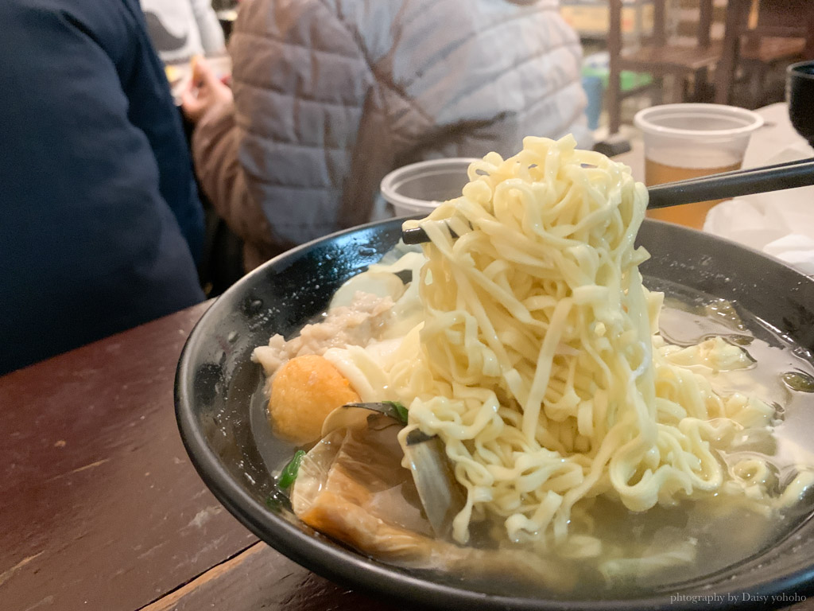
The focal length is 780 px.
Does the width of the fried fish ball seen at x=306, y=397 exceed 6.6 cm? no
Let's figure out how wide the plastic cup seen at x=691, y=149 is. To fit around the plastic cup seen at x=691, y=149, the fingers should spread 8.4 cm.
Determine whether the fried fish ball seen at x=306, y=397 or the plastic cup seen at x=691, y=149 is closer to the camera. Between the plastic cup seen at x=691, y=149 and the fried fish ball seen at x=306, y=397, the nearer to the camera turns out to be the fried fish ball.
